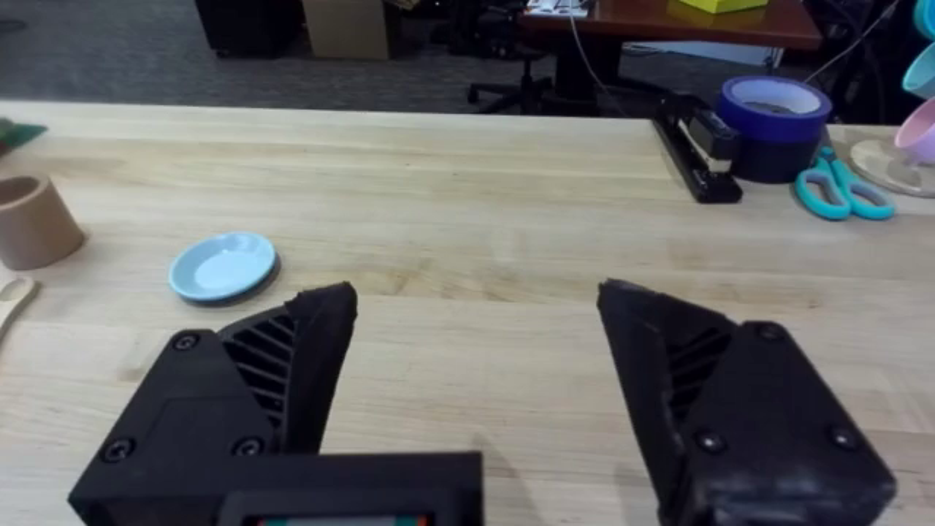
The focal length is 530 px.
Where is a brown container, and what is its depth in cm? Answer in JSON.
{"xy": [40, 234], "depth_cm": 42.3}
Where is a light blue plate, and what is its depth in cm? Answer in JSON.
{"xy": [225, 263], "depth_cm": 42.8}
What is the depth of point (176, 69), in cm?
300.9
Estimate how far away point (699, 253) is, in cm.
44.1
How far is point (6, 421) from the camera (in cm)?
32.6
